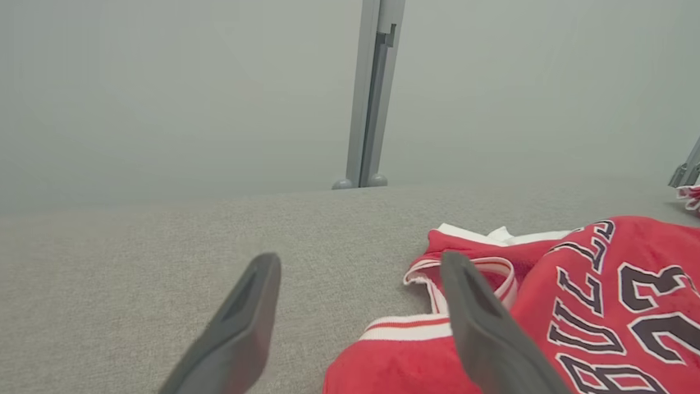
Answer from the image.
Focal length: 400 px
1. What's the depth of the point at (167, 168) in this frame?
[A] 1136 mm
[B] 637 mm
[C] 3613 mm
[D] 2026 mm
[B] 637 mm
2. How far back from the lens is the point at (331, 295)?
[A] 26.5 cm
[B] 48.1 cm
[A] 26.5 cm
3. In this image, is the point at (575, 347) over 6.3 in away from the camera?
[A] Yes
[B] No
[A] Yes
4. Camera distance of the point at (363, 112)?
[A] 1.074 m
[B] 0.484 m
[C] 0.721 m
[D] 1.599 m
[C] 0.721 m
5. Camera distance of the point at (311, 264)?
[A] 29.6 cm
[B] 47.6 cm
[A] 29.6 cm
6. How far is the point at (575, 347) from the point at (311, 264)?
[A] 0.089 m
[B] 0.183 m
[B] 0.183 m
